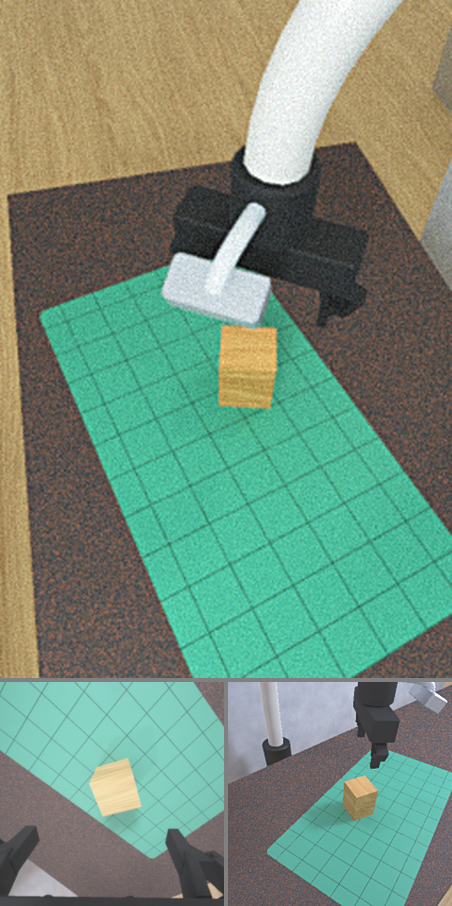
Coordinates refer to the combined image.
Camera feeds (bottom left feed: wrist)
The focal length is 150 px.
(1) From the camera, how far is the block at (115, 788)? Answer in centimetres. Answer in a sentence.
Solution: The camera sees the block at (115, 788) at a depth of 19.7 cm.
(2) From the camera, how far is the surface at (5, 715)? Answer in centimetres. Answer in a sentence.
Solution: The camera sees the surface at (5, 715) at a depth of 23.4 cm.
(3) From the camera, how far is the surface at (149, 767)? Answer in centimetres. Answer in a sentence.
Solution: The camera sees the surface at (149, 767) at a depth of 26.2 cm.
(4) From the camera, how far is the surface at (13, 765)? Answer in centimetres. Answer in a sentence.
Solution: The camera sees the surface at (13, 765) at a depth of 27.0 cm.
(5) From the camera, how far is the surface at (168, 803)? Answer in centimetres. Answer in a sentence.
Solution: The camera sees the surface at (168, 803) at a depth of 29.2 cm.
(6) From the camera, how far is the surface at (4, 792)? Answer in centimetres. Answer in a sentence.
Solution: The camera sees the surface at (4, 792) at a depth of 29.5 cm.
